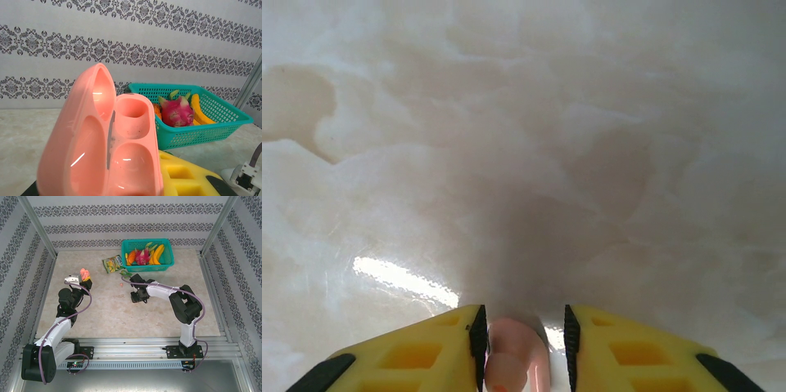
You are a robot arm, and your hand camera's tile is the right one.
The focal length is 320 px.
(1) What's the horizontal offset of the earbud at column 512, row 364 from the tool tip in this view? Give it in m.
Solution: left: 0.004
